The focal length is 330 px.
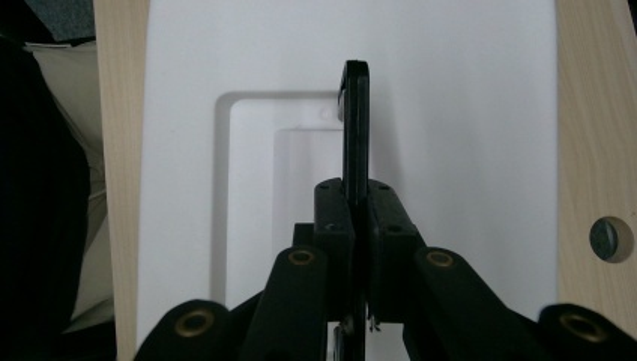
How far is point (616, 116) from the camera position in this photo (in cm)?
36.4

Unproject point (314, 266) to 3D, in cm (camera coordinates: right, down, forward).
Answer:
(-0.1, 1.8, 6.8)

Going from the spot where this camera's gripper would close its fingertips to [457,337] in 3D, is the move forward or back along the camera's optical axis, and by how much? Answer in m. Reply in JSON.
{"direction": "back", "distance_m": 0.062}

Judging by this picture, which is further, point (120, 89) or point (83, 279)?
point (83, 279)

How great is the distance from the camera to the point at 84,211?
0.401 m

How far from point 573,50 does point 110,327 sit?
26.76 inches

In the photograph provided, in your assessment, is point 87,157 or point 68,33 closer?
point 87,157

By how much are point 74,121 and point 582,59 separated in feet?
2.024

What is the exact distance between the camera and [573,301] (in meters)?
0.342

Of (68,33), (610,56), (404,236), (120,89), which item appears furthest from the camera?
(68,33)

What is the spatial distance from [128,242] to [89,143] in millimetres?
185

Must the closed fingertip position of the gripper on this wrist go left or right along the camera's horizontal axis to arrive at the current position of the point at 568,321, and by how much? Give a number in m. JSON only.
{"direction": "right", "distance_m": 0.034}

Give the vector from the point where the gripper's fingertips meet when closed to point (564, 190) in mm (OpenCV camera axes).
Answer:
(259, 4, 241)

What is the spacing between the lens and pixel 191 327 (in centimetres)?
5.5

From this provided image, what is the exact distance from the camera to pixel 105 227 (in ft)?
1.350

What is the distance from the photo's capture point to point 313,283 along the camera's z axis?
0.063 m

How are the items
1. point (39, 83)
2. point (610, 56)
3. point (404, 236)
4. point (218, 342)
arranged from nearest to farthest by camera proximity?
point (218, 342) → point (404, 236) → point (610, 56) → point (39, 83)

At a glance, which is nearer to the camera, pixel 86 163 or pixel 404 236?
pixel 404 236

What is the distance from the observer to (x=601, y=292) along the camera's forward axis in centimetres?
34.3

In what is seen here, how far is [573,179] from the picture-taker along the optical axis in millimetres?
355

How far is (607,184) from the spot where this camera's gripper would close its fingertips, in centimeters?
39.3

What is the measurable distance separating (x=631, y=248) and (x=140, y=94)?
0.550 meters

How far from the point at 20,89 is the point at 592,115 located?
2.136 feet

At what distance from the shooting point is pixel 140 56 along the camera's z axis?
348 millimetres

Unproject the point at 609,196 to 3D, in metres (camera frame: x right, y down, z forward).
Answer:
(0.318, 0.018, 0.354)

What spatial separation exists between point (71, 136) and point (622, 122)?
655 mm

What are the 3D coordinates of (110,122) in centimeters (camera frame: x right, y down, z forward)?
(-21.5, -6.0, 33.7)
